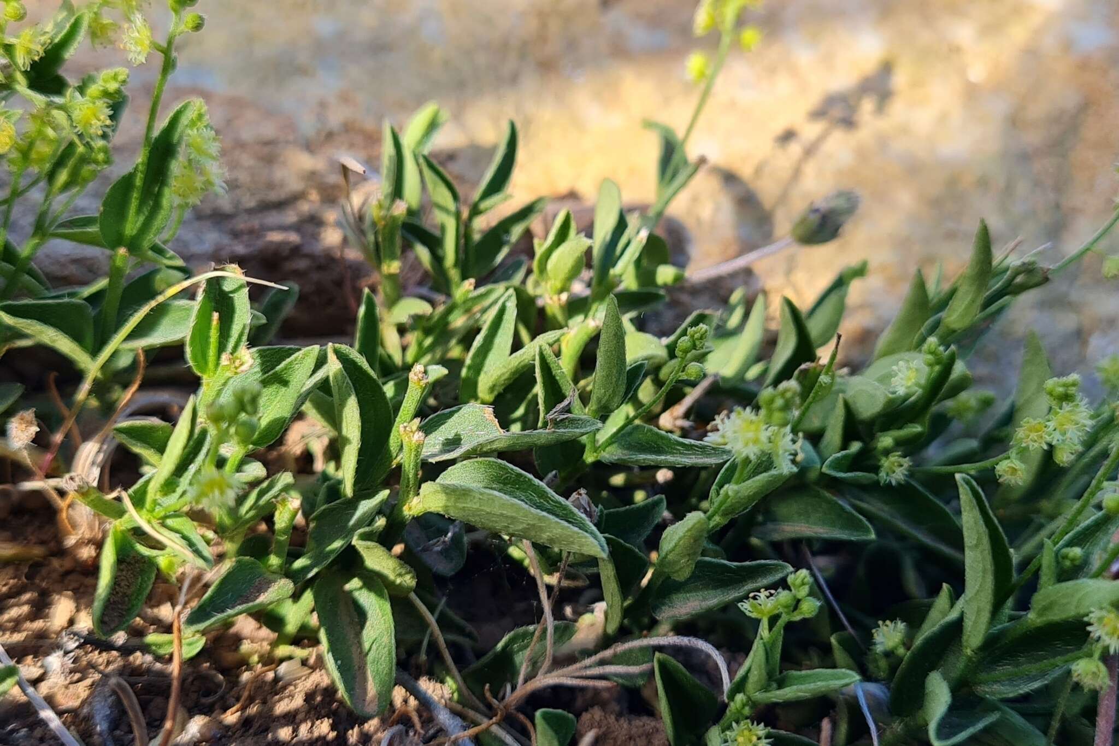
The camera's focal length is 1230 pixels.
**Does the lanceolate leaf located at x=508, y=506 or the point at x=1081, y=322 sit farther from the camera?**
the point at x=1081, y=322

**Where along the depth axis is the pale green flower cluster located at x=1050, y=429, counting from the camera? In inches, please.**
approx. 6.8 inches

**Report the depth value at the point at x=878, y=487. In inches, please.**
approx. 7.7 inches

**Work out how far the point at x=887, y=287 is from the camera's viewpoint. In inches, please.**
approx. 10.0 inches

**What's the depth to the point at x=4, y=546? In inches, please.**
approx. 7.1 inches

